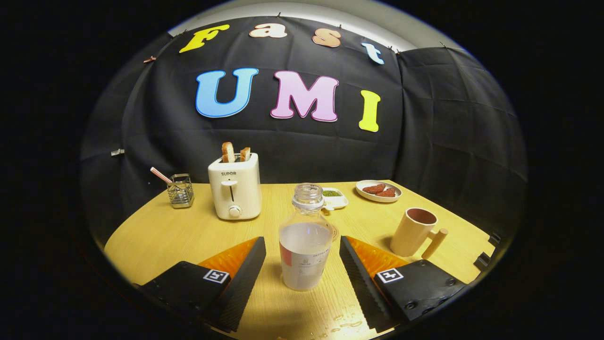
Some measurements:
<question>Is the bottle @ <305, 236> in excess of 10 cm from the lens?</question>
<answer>yes</answer>
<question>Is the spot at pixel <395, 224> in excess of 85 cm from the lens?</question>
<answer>no</answer>
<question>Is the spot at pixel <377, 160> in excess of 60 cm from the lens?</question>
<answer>yes</answer>
